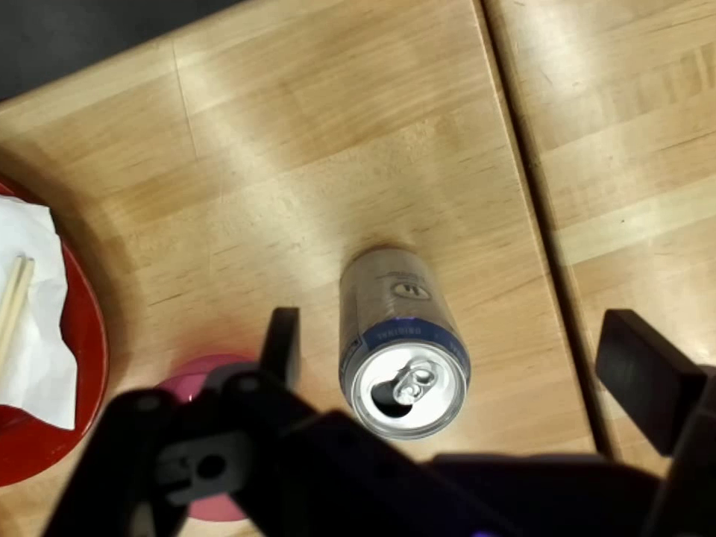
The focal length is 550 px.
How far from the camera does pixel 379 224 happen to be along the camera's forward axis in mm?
353

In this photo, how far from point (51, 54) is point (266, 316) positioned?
1.092 m

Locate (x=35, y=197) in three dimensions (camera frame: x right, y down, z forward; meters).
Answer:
(-0.199, -0.044, 0.335)

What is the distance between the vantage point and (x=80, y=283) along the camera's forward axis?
13.20 inches

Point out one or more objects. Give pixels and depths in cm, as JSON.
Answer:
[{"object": "upright can", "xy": [390, 303], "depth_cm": 27.7}, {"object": "red plate", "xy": [87, 328], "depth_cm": 34.8}, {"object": "pink bowl", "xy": [187, 382], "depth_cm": 38.0}]

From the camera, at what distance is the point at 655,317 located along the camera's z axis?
38.0cm

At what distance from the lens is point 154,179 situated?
33.9 centimetres

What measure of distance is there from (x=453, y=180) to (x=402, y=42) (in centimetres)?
8.8

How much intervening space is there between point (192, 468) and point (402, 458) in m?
0.047

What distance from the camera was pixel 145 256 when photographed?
35.5 cm

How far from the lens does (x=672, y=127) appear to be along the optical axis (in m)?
0.338

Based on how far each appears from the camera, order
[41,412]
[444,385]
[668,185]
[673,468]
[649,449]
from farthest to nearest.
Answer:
1. [649,449]
2. [41,412]
3. [668,185]
4. [444,385]
5. [673,468]

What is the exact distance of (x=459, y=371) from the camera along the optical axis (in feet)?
0.861

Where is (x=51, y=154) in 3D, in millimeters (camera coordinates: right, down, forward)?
(-188, -70, 333)

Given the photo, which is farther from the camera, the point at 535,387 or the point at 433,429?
the point at 535,387

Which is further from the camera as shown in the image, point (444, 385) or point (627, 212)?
point (627, 212)

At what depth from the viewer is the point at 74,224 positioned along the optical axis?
1.143ft

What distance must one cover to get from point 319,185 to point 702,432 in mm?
275
